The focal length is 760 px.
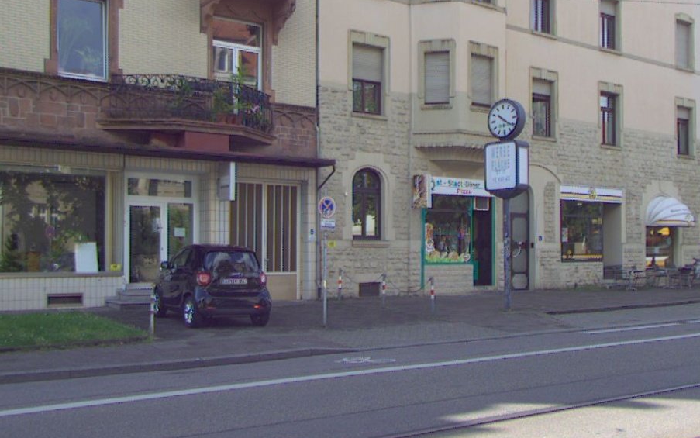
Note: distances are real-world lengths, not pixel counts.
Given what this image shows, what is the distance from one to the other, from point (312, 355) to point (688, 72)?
27.1 metres

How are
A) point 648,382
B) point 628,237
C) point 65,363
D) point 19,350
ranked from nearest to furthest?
1. point 648,382
2. point 65,363
3. point 19,350
4. point 628,237

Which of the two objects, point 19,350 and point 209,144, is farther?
point 209,144

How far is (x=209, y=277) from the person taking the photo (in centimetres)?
1437

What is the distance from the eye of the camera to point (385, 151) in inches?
889

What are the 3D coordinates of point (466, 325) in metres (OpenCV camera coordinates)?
(2.35, 2.09, 15.56)

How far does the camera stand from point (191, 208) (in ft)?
63.9

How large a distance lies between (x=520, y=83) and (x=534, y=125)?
1.86m

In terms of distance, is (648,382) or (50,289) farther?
(50,289)

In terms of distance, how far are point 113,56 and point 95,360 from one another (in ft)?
31.2

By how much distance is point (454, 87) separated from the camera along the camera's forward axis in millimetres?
22865

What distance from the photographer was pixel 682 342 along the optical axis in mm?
12936

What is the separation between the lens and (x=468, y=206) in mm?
25201

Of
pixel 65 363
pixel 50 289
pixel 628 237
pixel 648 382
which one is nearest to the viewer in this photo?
pixel 648 382

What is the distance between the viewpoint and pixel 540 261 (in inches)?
1048

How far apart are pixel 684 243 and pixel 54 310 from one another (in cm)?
2648

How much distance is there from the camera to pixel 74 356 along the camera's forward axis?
10.4 meters

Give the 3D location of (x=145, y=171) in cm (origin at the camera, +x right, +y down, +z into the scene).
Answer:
(-509, -112, 1873)

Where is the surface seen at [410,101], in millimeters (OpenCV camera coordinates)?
(1783, -3387, 23065)

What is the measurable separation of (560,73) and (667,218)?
7166mm

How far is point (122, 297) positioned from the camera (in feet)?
55.1

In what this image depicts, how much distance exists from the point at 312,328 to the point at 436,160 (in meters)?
10.6

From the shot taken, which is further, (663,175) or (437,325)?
(663,175)
